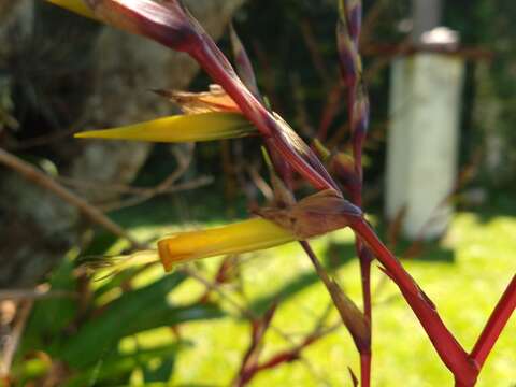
What's the actual width across the green leaf at pixel column 132, row 320? [centimeters] Format: JSON
=> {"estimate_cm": 3.5}
the depth at the green leaf at pixel column 132, row 320? [centimeters] Format: JSON
=> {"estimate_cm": 104.8}
